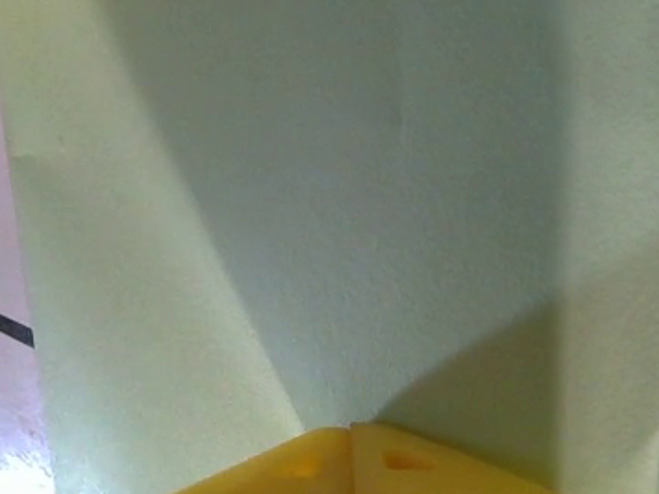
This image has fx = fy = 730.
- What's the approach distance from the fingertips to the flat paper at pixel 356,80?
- 8 mm
